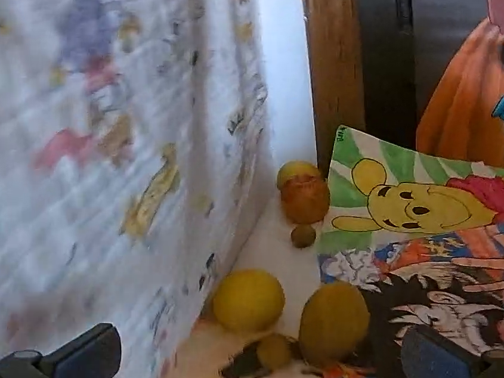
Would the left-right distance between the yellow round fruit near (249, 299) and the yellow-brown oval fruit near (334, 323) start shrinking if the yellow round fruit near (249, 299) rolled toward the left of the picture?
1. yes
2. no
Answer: 2.
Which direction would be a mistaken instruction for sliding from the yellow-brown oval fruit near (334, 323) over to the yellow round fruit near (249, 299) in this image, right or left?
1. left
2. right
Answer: 2.
